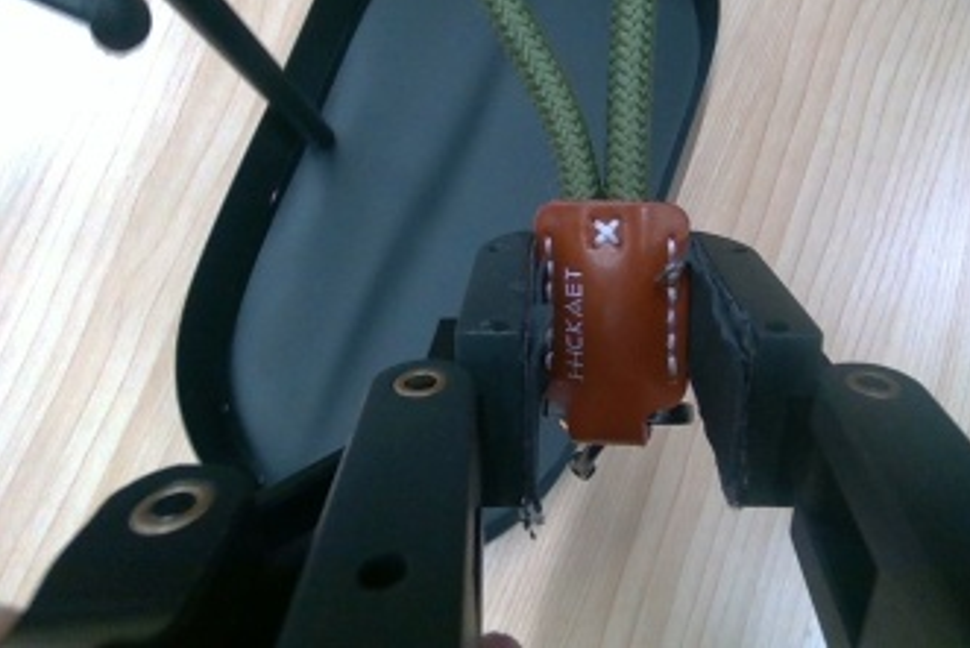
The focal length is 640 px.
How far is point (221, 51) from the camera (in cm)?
19.4
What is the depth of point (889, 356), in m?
0.27
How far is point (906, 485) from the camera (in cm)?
6.0
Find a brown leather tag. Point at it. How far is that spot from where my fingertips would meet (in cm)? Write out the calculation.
Where the fingertips would meet: at (599, 268), depth ≈ 10.8 cm
Brown leather tag: at (611, 315), depth ≈ 9.9 cm
Forward = object depth − fingertip depth = 9.9 − 10.8 = -0.9 cm
Right of the fingertips ≈ 0.1 cm
Down from the fingertips ≈ 0.8 cm
Total distance = √(forward² + right² + down²) = √((-0.9)² + 0.1² + 0.8²) = 1.2 cm
